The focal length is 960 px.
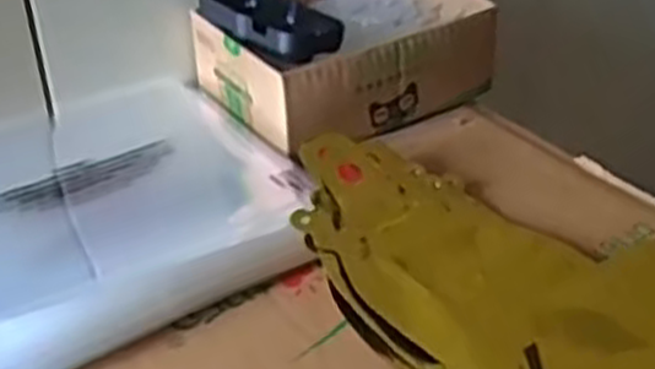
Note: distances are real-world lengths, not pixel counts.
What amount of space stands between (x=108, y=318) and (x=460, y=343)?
0.615 feet

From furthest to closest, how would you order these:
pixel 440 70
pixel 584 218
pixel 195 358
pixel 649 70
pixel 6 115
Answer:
pixel 649 70, pixel 6 115, pixel 440 70, pixel 584 218, pixel 195 358

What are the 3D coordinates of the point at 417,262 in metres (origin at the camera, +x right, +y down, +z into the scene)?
(0.051, 0.044, 0.539)

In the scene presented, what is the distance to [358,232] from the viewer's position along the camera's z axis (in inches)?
21.52

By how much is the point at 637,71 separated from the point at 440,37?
1.188 meters

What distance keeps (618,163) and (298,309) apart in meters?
1.422

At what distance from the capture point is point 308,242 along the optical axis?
0.538 m

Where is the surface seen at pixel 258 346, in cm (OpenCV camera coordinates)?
(-3.7, 8.6, 50.7)

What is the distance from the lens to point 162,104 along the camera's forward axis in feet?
2.336

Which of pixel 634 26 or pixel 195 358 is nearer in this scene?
pixel 195 358

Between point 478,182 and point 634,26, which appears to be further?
point 634,26

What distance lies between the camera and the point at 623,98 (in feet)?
5.819

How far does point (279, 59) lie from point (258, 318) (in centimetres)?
18.0

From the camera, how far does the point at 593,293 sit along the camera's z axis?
536mm

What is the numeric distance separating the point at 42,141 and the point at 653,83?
1.294 metres

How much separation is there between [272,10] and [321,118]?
0.109m

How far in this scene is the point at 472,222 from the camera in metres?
0.570

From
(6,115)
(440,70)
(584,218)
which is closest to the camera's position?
(584,218)

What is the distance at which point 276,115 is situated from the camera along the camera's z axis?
2.061 ft

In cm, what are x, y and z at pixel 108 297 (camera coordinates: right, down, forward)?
(-11.8, 6.1, 51.6)

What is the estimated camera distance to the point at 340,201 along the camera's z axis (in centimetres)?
56.1

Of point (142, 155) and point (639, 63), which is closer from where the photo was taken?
point (142, 155)

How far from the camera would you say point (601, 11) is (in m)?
1.764
